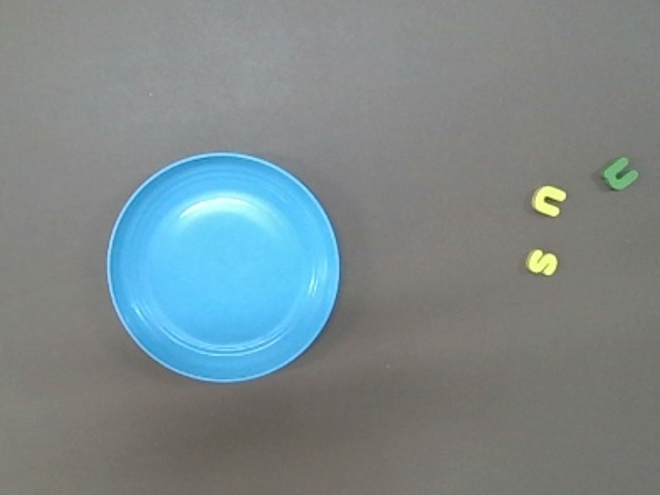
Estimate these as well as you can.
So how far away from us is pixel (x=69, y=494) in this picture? 22.9 inches
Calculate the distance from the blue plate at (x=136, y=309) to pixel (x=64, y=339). 3.1 inches
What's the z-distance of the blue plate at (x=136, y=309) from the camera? 21.7 inches
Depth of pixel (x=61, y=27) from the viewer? 21.1 inches
